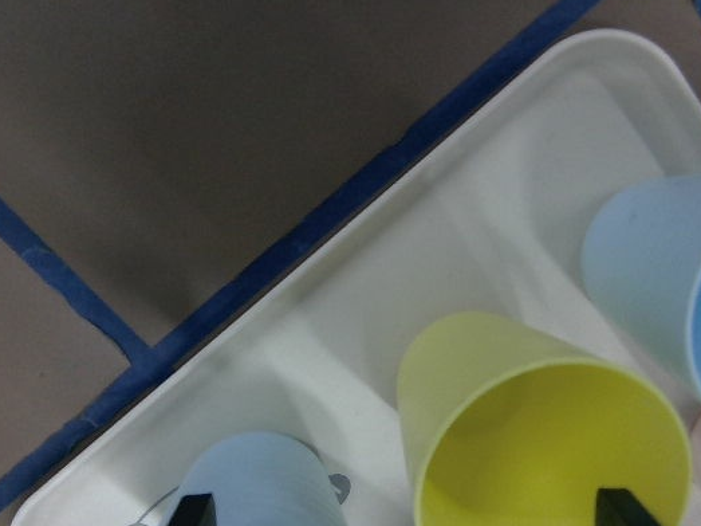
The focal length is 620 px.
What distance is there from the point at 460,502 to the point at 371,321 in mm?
70

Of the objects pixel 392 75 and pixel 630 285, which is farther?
pixel 392 75

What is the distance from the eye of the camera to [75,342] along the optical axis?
22.5 centimetres

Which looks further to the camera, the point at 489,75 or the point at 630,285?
the point at 489,75

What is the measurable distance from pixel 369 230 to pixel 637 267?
9.0cm

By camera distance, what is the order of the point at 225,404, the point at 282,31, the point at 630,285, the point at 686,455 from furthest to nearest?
the point at 225,404
the point at 282,31
the point at 630,285
the point at 686,455

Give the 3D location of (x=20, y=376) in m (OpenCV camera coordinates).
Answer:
(-0.120, 0.041, 0.225)

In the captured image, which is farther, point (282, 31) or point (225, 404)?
point (225, 404)

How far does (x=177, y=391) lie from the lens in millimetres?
227

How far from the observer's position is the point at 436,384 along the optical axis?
0.18 m

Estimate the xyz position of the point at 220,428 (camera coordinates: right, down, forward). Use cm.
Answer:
(-4.9, 6.3, 23.4)

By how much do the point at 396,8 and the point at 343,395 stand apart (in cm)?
14.0

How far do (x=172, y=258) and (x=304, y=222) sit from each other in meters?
0.05

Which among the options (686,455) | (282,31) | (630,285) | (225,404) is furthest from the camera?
(225,404)

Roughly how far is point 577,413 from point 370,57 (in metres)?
0.14

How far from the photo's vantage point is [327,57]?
0.21 metres

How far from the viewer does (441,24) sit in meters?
0.22

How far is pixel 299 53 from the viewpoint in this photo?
21.4cm

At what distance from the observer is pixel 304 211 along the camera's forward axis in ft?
0.74

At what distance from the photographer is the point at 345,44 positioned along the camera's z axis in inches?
8.48

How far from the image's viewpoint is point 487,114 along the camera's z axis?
0.22m

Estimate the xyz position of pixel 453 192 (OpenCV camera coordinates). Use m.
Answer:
(0.038, -0.026, 0.227)

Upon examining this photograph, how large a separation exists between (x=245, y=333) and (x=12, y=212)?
8.9 cm
